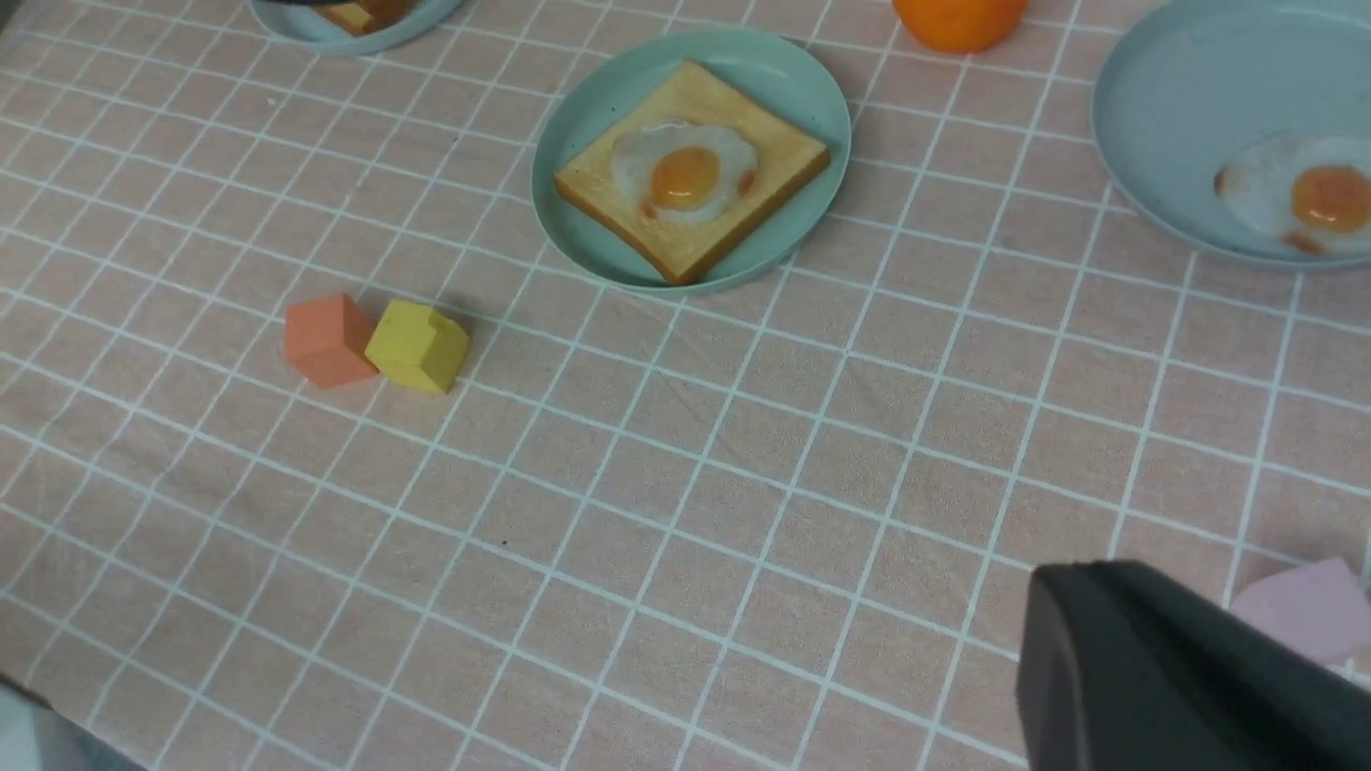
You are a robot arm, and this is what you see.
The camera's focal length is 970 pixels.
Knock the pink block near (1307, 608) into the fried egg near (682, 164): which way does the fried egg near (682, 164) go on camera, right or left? Left
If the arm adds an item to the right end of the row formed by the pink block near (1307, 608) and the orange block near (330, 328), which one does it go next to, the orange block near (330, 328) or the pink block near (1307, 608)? The pink block
